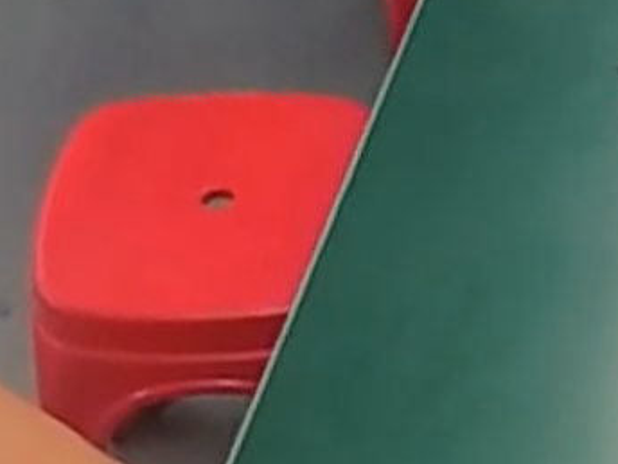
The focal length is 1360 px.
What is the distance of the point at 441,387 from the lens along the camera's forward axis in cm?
51.8

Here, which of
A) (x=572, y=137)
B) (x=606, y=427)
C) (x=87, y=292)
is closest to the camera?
(x=606, y=427)

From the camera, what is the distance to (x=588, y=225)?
0.583 m

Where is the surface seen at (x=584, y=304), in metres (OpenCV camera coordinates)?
(0.112, 0.030, 0.549)

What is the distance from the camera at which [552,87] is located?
2.145ft

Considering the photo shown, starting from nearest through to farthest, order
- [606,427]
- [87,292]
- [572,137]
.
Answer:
[606,427], [572,137], [87,292]

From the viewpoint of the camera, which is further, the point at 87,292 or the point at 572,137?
the point at 87,292

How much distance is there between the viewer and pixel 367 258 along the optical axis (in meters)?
0.570

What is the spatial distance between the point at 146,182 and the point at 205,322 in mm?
141

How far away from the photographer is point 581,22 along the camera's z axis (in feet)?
2.253

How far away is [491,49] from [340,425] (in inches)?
9.49

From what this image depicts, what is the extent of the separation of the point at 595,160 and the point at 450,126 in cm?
7.0

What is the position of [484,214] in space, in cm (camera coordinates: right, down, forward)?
(7.6, -0.8, 59.3)

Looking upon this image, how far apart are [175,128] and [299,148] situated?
0.097 m

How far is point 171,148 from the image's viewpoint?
1.075 meters

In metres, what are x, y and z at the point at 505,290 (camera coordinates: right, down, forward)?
(0.081, 0.024, 0.559)

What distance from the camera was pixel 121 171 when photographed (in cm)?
106.7

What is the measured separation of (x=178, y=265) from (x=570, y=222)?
47.6 centimetres

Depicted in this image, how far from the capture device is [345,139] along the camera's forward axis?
3.534 ft

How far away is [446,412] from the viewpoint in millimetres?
508

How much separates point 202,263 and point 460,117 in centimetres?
40.0
